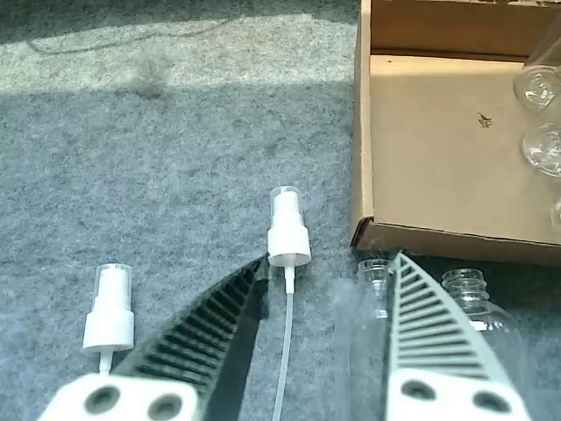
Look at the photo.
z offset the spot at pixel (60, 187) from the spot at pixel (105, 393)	6 inches
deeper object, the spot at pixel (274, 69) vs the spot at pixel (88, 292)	the spot at pixel (274, 69)
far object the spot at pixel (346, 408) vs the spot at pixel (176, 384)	the spot at pixel (346, 408)
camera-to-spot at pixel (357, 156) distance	8 inches
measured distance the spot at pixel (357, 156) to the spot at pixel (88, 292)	6 inches
